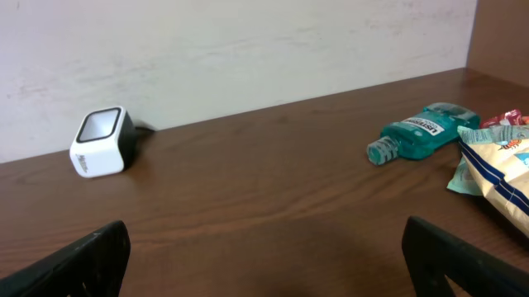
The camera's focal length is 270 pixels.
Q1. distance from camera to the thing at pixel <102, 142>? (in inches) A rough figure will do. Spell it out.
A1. eighteen inches

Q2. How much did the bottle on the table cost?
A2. Can't tell from the photo

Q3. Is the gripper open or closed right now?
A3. Open

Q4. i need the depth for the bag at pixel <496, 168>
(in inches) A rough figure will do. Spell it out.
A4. nine inches

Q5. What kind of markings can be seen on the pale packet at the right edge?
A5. It has dark blue stripes along with some yellow and printed patches.

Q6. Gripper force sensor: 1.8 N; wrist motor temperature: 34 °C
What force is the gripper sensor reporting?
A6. The gripper force sensor reports 1.8 N.

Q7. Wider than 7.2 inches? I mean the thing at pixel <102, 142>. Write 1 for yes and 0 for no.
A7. 0

